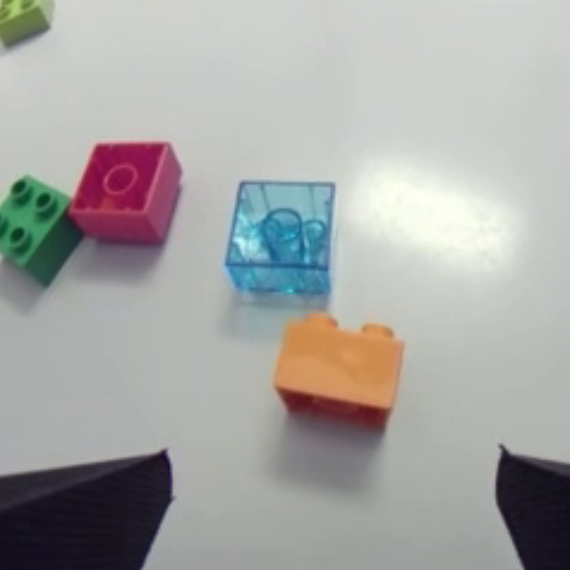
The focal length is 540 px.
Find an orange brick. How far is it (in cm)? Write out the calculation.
Pixel: (336, 367)
Opposite edges: (279, 356), (399, 381)
Apparent size = √((399 − 279)² + (381 − 356)²) = 123 px
Actual size ≈ 3.2 cm
Depth = focal length × actual size ÷ apparent size = 540 × 3.2 ÷ 123 = 14.0 cm
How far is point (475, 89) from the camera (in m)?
0.21
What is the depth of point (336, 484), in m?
0.16
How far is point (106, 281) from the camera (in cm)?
18.8
